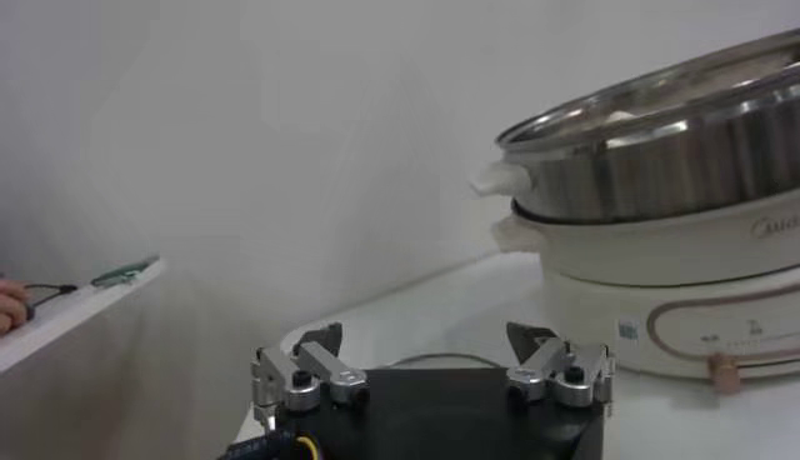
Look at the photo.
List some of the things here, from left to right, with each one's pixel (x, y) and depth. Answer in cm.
1. green object: [124, 274], 51.1 cm
2. white electric cooker: [660, 209], 27.8 cm
3. stainless steel steamer pot: [721, 129], 24.7 cm

